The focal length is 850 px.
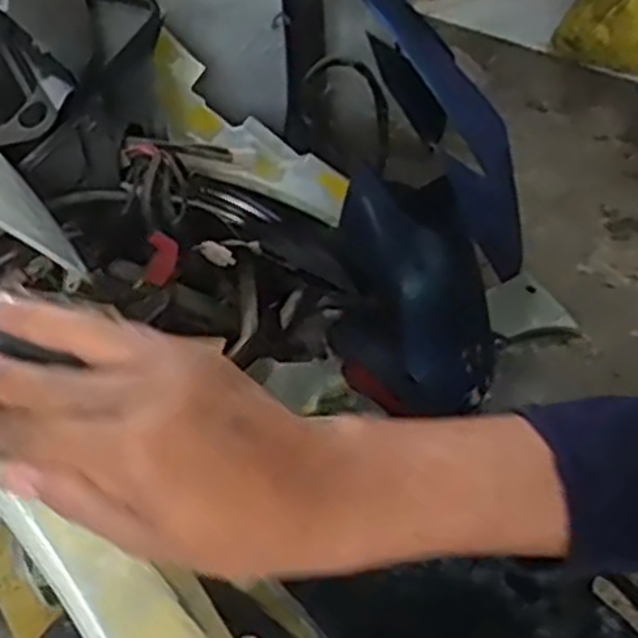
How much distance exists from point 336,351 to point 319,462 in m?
0.72

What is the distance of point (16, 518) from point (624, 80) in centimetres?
153.3

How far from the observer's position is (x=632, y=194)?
1.52 meters

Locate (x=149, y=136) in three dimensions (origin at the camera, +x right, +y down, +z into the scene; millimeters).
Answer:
(-161, -174, 789)

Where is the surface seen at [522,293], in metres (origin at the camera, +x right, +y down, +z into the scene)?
(0.276, -0.036, 1.176)

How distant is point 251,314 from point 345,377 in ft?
0.58

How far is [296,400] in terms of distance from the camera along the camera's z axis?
1009 mm

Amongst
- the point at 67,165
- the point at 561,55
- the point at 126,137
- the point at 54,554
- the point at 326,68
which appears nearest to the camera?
the point at 54,554

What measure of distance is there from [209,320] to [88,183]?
408 millimetres

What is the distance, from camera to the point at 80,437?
0.30m

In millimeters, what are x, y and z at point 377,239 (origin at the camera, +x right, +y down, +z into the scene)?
(69, -96, 1018)

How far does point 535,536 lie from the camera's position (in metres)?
0.33

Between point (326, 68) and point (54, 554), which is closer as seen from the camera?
point (54, 554)

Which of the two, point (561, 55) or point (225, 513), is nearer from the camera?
point (225, 513)

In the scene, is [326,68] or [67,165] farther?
[326,68]

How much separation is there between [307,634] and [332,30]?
1078 mm

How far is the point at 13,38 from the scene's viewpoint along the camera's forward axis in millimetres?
628

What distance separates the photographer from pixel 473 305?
1021 mm

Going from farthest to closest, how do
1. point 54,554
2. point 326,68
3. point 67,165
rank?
point 326,68 > point 67,165 > point 54,554

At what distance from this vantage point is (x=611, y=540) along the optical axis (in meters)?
0.35

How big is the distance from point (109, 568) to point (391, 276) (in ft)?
2.35

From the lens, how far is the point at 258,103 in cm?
127.1

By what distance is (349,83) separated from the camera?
112.8 centimetres
